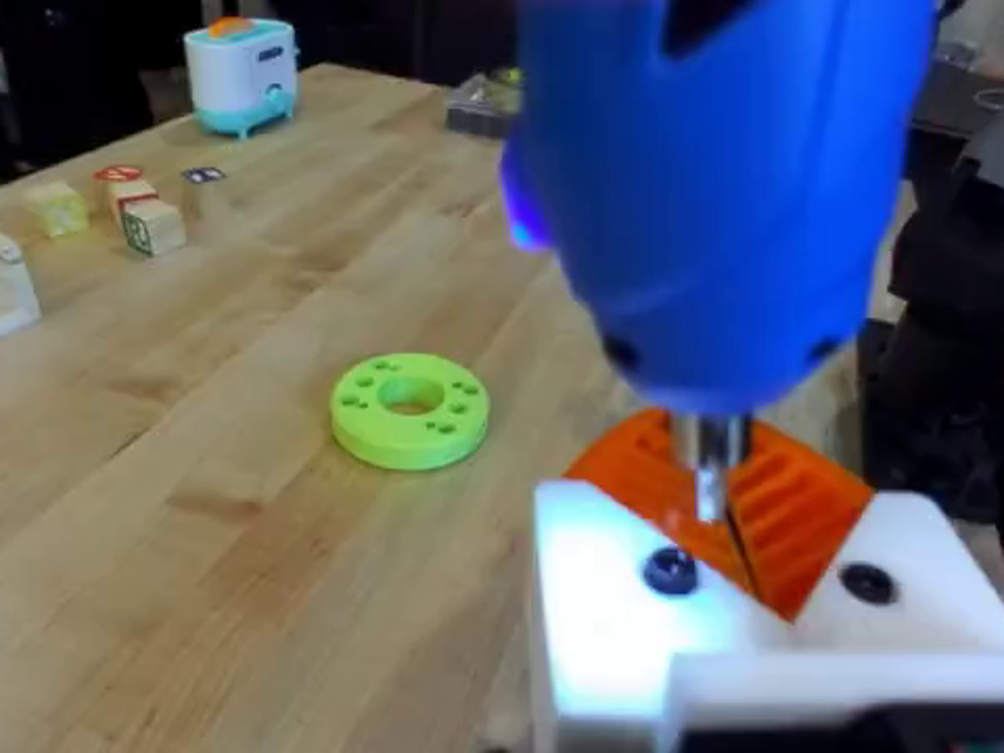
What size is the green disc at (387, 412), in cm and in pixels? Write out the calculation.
Actual size ≈ 8.6 cm
Edges: (331, 412), (488, 412)
Size in pixels = 488 − 331 = 157 px
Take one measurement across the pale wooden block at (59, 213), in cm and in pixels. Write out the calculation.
Actual size ≈ 3.9 cm
Edges: (50, 183), (65, 233)
Size in pixels = √((65 − 50)² + (233 − 183)²) = 52 px
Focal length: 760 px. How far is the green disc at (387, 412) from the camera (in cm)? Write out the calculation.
Distance from the camera = focal length × actual size / size in pixels = 760 × 8.6 / 157 = 41.6 cm
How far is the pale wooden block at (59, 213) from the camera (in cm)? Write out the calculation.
Distance from the camera = focal length × actual size / size in pixels = 760 × 3.9 / 52 = 57.0 cm
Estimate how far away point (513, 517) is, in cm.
38.6
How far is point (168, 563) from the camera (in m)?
0.34
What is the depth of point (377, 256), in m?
0.60
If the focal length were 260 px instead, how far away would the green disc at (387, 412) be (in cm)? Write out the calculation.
Distance from the camera = focal length × actual size / size in pixels = 260 × 8.6 / 157 = 14.2 cm
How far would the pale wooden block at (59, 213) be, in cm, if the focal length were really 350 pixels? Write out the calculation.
Distance from the camera = focal length × actual size / size in pixels = 350 × 3.9 / 52 = 26.2 cm
